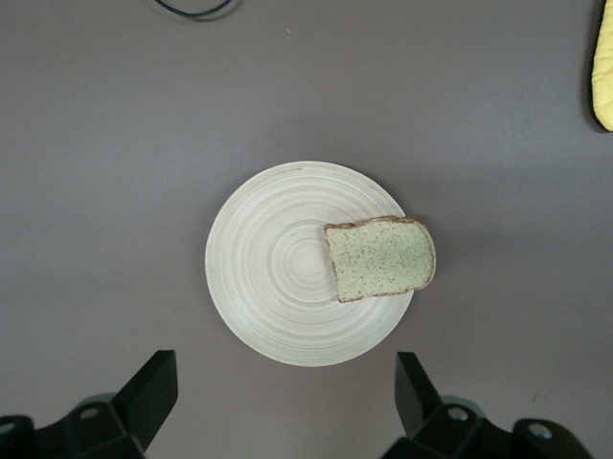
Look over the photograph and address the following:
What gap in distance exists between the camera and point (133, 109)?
0.537 m

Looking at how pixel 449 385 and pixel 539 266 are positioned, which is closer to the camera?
pixel 539 266

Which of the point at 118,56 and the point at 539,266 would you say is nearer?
the point at 118,56

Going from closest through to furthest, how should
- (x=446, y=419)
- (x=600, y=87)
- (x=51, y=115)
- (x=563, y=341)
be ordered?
(x=446, y=419)
(x=600, y=87)
(x=51, y=115)
(x=563, y=341)

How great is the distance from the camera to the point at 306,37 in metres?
0.516

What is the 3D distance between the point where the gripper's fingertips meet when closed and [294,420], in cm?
51.7

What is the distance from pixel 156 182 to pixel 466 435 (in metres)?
0.548

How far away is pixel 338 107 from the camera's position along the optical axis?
0.533 metres

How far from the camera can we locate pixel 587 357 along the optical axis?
0.583 meters

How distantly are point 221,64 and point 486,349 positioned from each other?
591 mm

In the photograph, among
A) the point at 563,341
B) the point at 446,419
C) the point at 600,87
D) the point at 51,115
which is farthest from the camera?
the point at 563,341

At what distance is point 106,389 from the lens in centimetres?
61.2

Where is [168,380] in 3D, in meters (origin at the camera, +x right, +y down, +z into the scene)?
(-0.055, 0.057, 0.144)

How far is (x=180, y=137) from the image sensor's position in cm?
54.3

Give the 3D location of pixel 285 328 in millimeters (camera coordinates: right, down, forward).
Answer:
(-36, 145, 567)

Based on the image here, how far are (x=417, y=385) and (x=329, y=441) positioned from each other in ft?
1.914

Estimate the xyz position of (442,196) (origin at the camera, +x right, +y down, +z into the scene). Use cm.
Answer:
(19.7, -5.5, 55.1)

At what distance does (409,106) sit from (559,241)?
0.305 meters

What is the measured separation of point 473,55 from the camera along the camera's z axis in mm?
515

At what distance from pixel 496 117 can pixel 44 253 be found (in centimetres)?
71.2

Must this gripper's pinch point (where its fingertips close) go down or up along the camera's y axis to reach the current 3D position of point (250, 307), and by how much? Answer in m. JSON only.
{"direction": "down", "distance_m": 0.049}

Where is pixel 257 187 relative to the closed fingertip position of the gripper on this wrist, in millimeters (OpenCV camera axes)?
(-62, -126, 353)

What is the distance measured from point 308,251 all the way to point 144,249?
0.837 ft

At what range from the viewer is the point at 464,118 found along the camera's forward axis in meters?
0.530

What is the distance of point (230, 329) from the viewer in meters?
0.596

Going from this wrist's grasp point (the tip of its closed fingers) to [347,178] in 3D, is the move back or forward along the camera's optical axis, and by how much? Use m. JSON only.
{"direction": "forward", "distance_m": 0.345}

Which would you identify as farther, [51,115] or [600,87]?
[51,115]
